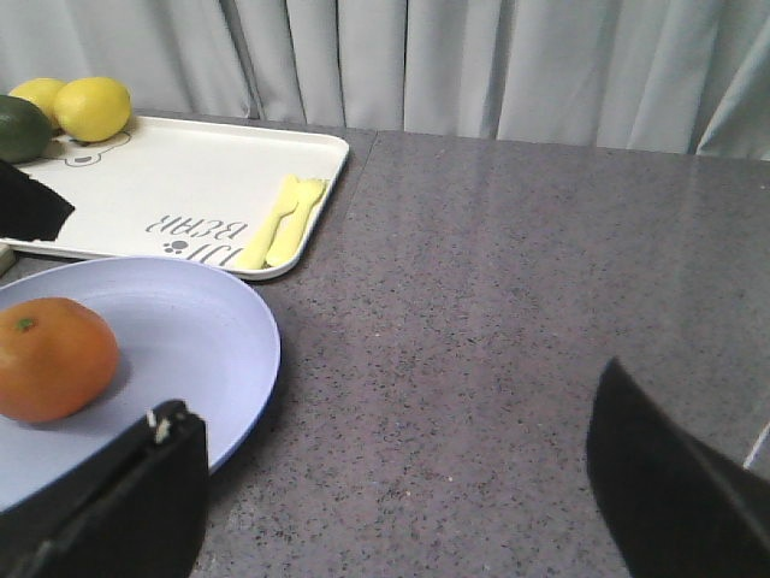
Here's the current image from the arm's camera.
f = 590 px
Question: Is the fingertip distance to the orange at x=60, y=354 shorter than 40 centimetres? (Y/N)
Answer: Y

Question: How far are the pincers' tips from the plate at x=196, y=331, in cm? A rough figure will do. Just the number.
Answer: 33

